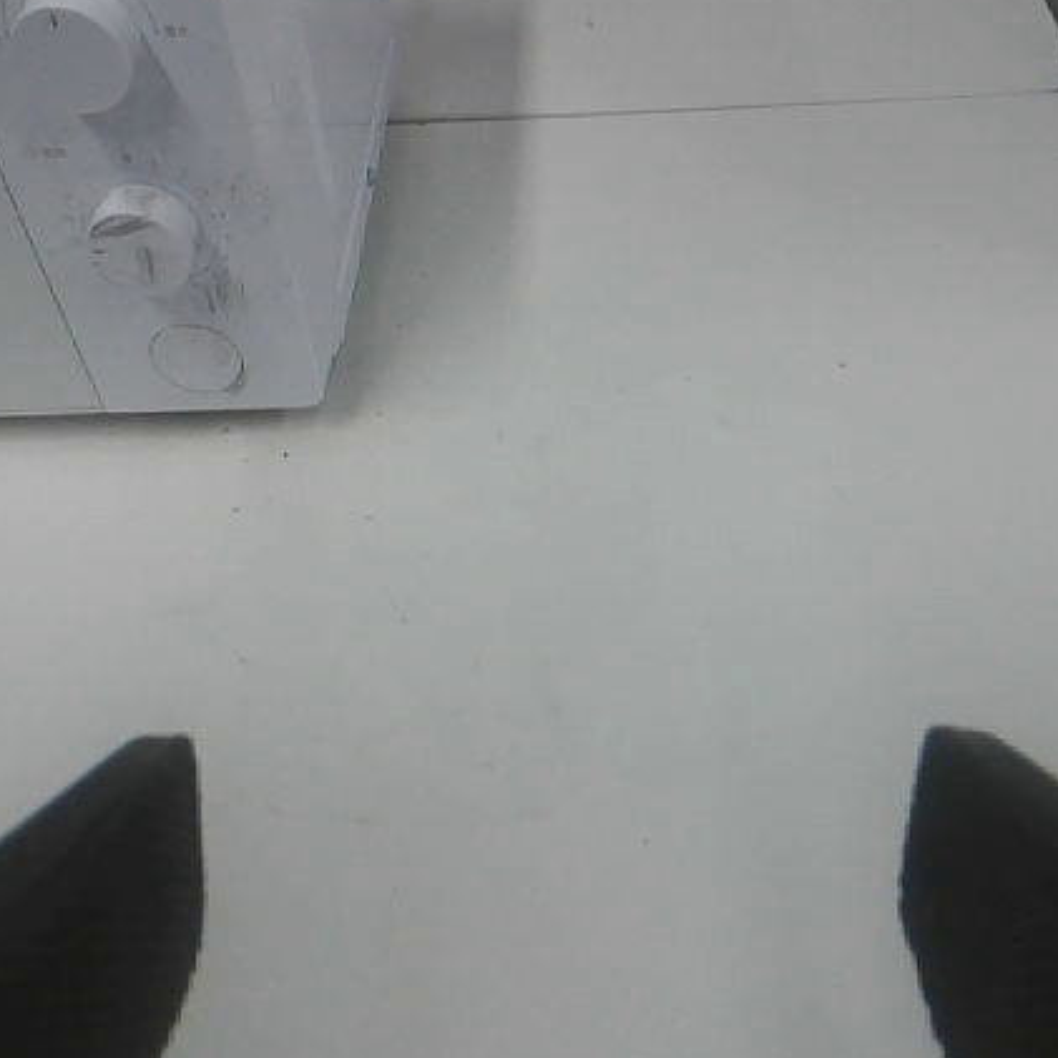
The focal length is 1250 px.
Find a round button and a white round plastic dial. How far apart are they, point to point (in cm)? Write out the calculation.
Round button: at (79, 41), depth: about 38.8 cm
White round plastic dial: at (144, 229), depth: about 44.0 cm
Difference across the image: about 4.7 cm
Depth difference = 44.0 - 38.8 = 5.2 cm
Straight-line distance = sqrt(difference across the image^2 + depth difference^2) = sqrt(4.7^2 + 5.2^2) = 7.0 cm
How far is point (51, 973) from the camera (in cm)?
8.7
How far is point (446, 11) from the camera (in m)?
0.785
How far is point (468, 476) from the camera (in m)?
0.517
